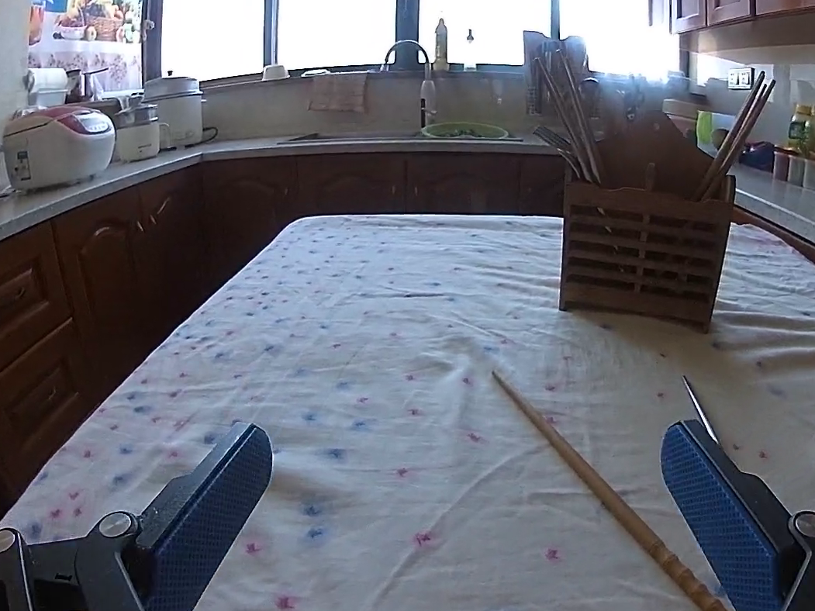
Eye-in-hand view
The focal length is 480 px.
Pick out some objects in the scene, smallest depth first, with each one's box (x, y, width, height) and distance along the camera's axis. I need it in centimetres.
wooden utensil holder: [559, 175, 176, 155]; 38.4 cm
seasoning bottle: [788, 104, 25, 50]; 112.2 cm
white rice cooker: [143, 72, 62, 77]; 154.2 cm
green basin: [420, 122, 89, 18]; 161.6 cm
pink towel: [309, 72, 59, 42]; 181.9 cm

